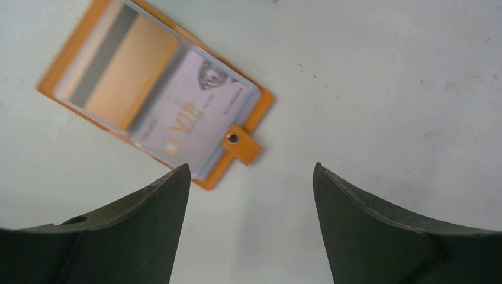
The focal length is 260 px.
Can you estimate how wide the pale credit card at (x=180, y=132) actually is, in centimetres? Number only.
6
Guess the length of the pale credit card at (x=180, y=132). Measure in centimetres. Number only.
9
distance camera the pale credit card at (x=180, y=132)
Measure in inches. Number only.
8
